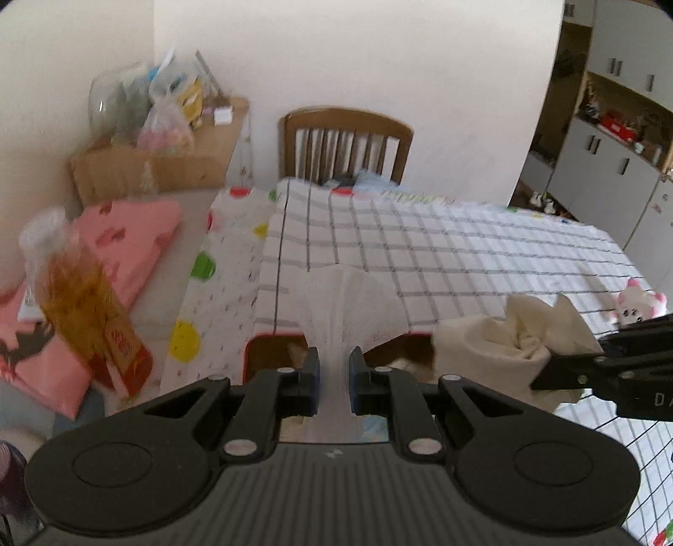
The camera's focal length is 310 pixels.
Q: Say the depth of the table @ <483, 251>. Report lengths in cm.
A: Close to 48.9 centimeters.
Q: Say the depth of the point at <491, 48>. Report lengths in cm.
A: Close to 89.0 centimeters.
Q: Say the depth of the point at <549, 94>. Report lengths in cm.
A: Close to 218.3 centimeters.
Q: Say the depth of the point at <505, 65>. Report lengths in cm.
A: Close to 94.2 centimeters.
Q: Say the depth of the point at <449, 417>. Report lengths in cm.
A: Close to 8.0 centimeters.
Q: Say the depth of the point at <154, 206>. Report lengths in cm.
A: Close to 43.4 centimeters.
